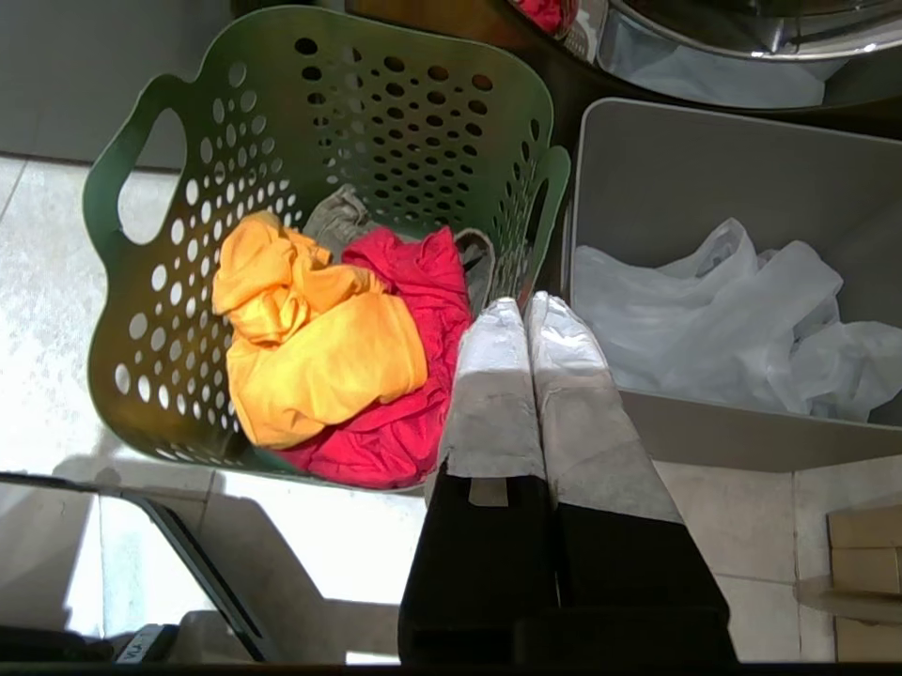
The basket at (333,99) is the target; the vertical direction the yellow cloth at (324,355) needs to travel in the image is up.
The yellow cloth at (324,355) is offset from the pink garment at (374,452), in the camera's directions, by 38 mm left, 93 mm up and 37 mm back.
